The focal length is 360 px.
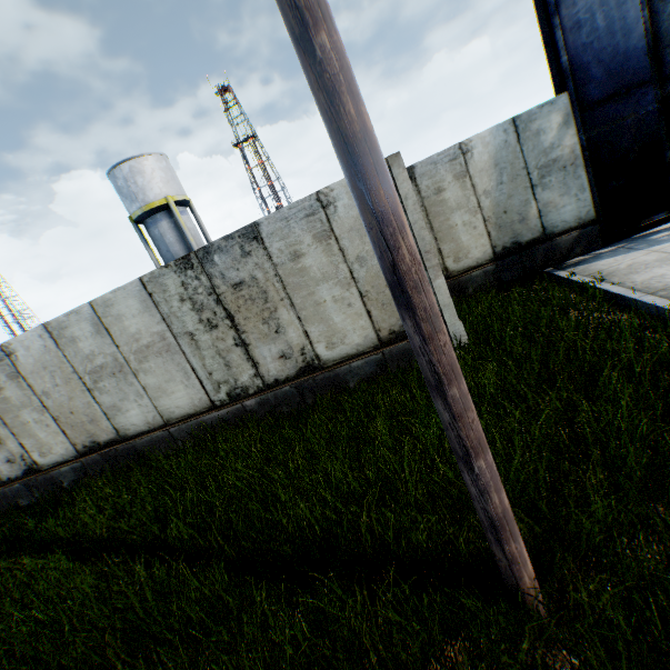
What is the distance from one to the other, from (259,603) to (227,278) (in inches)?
194

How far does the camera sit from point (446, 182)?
8586mm

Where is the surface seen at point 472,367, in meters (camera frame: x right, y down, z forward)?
(2.10, 0.48, 5.40)

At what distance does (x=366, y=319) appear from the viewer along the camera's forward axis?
6.46 meters

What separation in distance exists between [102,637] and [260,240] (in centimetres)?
542

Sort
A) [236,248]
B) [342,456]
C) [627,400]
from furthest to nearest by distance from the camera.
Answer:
[236,248] > [342,456] > [627,400]

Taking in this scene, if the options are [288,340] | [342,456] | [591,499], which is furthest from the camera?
[288,340]

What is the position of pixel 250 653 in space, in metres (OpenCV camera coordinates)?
(-0.66, 2.48, 2.78)

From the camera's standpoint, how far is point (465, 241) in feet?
29.4

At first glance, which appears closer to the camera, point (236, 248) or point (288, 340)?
point (236, 248)

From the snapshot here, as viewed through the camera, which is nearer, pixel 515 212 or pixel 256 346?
pixel 256 346

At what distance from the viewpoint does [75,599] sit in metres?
4.12

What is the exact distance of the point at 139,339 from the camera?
7058 mm

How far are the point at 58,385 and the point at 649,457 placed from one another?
31.9 ft

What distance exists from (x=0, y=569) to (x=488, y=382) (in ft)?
26.4

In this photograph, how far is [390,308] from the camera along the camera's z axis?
6.34 metres

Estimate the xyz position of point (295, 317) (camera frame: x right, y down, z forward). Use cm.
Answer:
(-74, -34, 658)

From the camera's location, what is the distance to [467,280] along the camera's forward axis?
9.22 m

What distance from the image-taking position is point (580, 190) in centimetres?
835

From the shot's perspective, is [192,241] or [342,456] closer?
[342,456]

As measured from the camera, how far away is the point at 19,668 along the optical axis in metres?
3.67

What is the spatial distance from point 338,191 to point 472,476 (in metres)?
4.94

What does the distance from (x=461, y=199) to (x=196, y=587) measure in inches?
352
